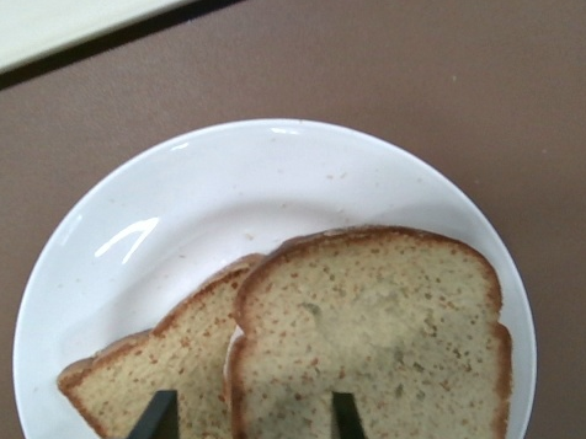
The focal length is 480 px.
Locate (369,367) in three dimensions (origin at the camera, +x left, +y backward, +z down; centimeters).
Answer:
(-3.0, -18.1, 5.7)

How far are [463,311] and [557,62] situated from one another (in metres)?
0.127

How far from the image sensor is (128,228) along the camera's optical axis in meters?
0.199

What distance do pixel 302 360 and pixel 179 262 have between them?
7.6cm

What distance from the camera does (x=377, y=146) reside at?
189mm

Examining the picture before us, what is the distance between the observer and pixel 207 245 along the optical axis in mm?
218

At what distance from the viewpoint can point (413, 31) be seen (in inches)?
8.61

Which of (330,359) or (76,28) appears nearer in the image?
(330,359)

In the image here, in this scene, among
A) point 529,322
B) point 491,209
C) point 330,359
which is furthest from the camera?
point 491,209

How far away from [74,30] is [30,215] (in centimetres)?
8.7

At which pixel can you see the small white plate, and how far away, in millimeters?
(201,207), 205 millimeters

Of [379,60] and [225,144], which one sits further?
[379,60]

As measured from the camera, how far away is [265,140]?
0.623ft

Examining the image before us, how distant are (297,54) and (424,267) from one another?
0.110m

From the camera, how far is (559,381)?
0.789ft

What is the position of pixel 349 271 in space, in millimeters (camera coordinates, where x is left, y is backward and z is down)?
(-21, -180, 20)

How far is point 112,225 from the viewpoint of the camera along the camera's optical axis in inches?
7.71

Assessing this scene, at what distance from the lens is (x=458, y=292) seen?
183 millimetres
